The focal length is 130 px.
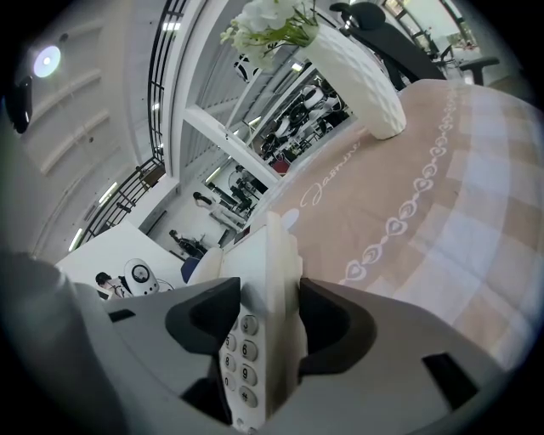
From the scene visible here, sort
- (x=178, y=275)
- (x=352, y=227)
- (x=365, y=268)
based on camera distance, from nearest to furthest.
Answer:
(x=365, y=268), (x=352, y=227), (x=178, y=275)

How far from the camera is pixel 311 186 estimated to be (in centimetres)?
25.7

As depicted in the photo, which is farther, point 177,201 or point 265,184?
point 177,201

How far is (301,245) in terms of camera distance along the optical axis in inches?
6.82

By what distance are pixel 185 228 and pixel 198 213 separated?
73.3 cm

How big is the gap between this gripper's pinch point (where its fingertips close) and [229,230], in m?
5.321

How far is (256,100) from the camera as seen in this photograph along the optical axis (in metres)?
1.710

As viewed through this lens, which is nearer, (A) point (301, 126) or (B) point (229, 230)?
(A) point (301, 126)

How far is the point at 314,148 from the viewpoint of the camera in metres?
1.883

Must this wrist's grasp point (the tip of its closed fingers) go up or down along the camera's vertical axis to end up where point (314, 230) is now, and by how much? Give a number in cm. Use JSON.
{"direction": "up", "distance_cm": 3.4}

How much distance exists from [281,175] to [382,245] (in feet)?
7.541

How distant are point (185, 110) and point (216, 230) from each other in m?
4.095

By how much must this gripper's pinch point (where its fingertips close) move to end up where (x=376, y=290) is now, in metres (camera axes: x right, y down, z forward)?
(0.085, 0.001, -0.036)

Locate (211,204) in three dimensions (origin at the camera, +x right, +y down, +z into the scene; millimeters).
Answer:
(-1514, -315, 3103)

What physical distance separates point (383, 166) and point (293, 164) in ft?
7.685

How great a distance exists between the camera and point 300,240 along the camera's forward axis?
0.592 feet

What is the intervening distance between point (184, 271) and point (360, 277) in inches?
88.11

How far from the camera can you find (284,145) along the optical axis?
1.632m

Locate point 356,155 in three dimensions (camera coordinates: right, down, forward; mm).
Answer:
(150, -106, 187)

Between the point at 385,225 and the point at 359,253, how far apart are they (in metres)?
0.035

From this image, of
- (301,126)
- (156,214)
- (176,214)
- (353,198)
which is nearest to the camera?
(353,198)

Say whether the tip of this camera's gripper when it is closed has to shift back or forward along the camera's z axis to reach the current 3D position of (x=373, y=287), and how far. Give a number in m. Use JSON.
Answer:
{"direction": "back", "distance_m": 0.033}

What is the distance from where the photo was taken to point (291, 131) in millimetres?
1445

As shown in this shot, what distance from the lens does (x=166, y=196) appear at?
127.24 inches

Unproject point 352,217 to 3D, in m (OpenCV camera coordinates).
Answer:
(0.092, 0.001, 0.130)

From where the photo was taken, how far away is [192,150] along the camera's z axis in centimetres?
323.1

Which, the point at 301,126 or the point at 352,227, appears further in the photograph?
the point at 301,126
